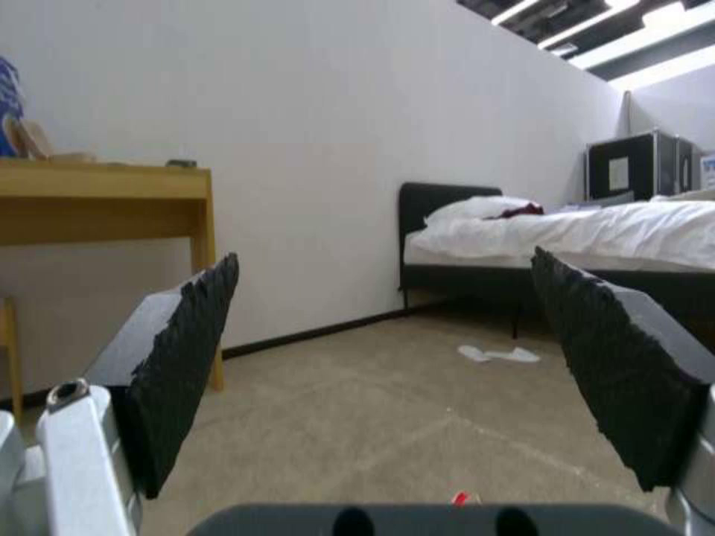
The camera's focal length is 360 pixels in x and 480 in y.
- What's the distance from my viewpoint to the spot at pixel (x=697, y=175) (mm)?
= 4878
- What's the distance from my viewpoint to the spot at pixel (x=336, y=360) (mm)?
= 2008
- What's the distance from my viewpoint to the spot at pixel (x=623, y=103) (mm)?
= 5595
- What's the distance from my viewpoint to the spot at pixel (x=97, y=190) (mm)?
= 1471
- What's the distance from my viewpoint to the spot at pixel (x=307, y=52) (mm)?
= 2458
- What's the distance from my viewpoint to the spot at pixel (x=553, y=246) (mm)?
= 1944
